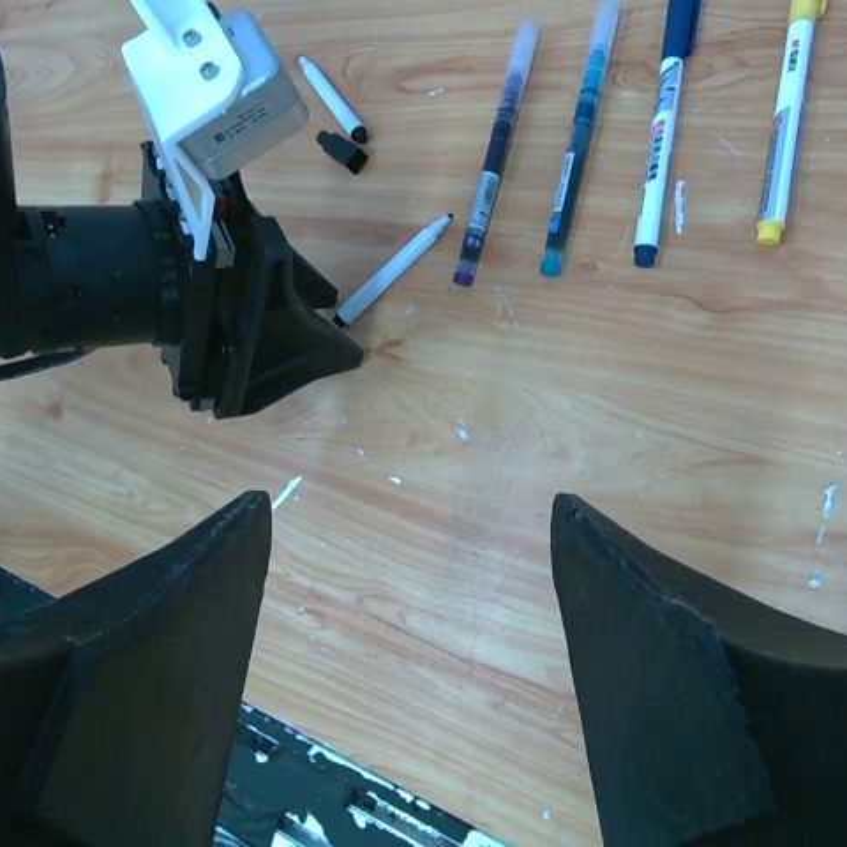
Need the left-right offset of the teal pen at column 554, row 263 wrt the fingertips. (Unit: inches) right: 2.9 in
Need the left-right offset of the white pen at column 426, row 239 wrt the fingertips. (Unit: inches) right: 0.5 in
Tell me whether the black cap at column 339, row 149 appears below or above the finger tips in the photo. above
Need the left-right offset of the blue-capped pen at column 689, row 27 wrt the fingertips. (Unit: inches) right: 5.3 in
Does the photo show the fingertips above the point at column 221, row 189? no
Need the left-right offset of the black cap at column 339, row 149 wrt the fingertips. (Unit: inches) left: 1.4 in
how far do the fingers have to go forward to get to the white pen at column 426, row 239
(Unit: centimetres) 22.4 cm
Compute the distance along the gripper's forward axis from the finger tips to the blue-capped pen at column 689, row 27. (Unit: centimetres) 26.3 cm
